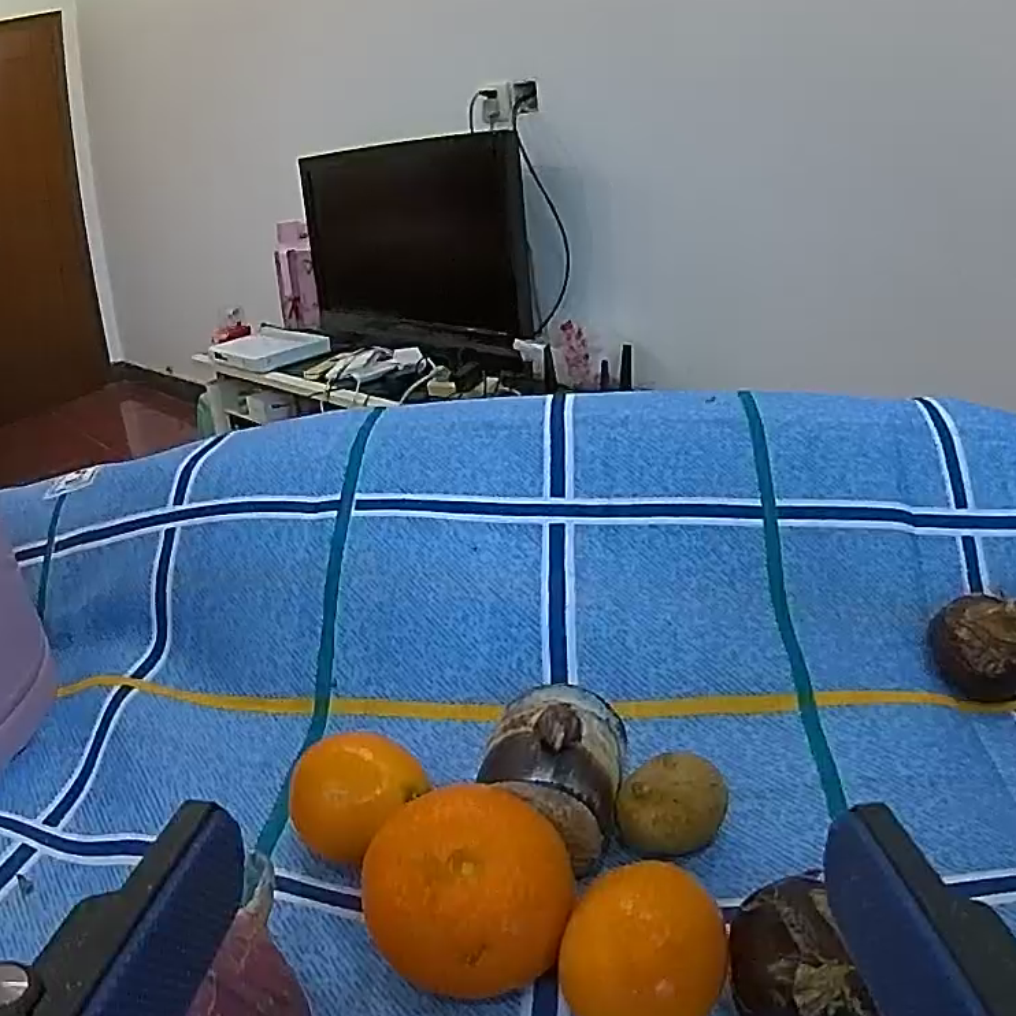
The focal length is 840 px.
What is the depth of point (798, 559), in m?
0.29
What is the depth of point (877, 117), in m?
1.10
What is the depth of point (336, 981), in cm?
17.6
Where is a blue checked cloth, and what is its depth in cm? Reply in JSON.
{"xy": [660, 551], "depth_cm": 29.4}
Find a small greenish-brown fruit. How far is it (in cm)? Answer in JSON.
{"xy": [675, 792], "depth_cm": 20.5}
